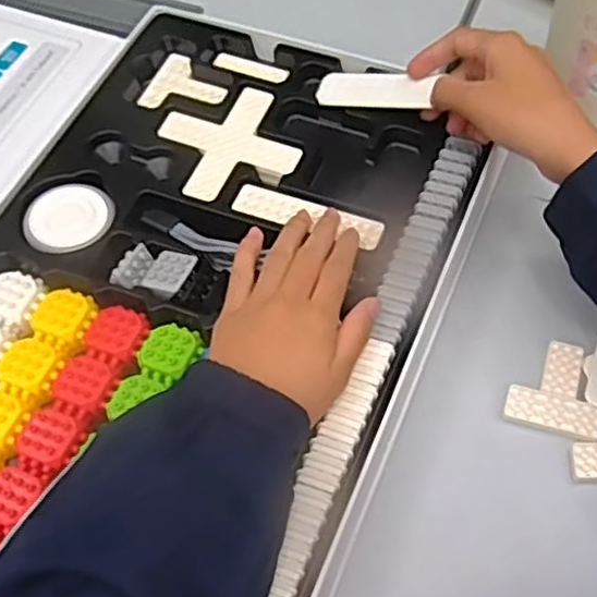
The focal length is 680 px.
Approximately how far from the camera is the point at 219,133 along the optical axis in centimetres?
52.3

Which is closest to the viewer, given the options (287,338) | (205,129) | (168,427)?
(168,427)

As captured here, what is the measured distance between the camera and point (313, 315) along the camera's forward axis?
15.40 inches

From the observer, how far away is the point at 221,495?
12.47 inches

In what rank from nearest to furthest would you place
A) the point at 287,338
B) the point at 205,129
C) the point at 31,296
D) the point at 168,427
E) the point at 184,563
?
the point at 184,563, the point at 168,427, the point at 287,338, the point at 31,296, the point at 205,129

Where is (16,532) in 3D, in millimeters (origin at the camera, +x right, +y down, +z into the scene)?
(-144, 124, 367)

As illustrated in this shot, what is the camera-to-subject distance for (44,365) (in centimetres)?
44.1

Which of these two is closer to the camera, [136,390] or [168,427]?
[168,427]

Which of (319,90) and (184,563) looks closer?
(184,563)

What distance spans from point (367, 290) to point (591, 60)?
22.7 centimetres

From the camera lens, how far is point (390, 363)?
40.5 cm

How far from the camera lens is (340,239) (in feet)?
1.48

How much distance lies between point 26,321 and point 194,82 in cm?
22.0

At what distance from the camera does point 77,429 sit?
0.42m

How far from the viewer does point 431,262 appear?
17.39 inches

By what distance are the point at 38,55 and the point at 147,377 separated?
35.7 centimetres

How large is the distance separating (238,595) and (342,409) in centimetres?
12.4

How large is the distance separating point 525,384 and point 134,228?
0.918ft

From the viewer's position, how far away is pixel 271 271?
42.5 cm

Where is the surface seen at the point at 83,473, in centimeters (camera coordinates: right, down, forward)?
(-11.1, 9.4, 36.9)

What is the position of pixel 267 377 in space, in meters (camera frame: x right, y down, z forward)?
(-0.015, 0.043, 0.363)

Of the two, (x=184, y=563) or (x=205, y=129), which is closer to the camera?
(x=184, y=563)

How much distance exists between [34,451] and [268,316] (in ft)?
0.51
